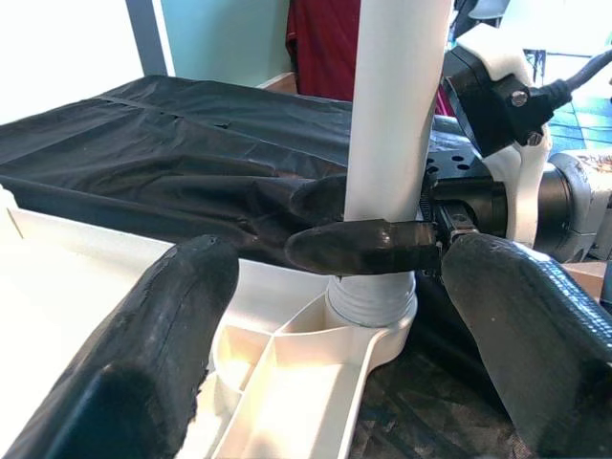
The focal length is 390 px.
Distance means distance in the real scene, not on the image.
pixel column 272, row 340–pixel column 349, row 411 distance:
1.9 inches
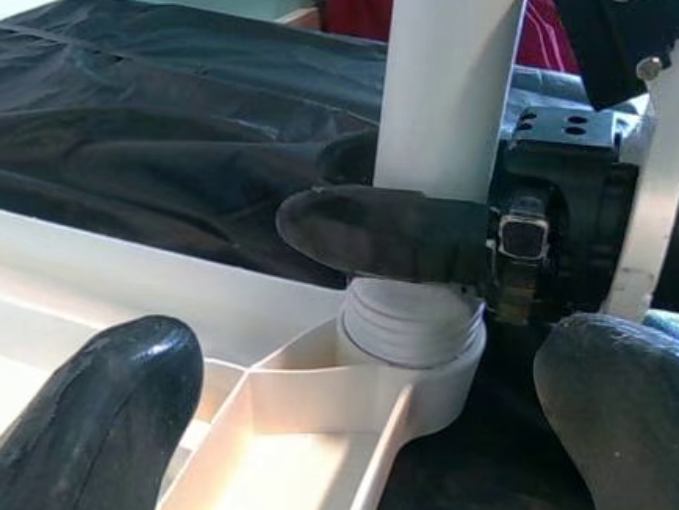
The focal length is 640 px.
pixel column 307, row 246–pixel column 80, row 186 distance:
7.6 inches
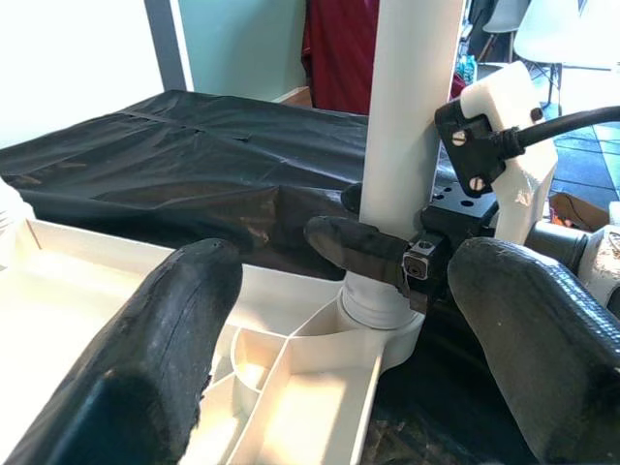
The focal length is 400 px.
pixel column 77, row 269–pixel column 221, row 208 distance:
4.3 inches
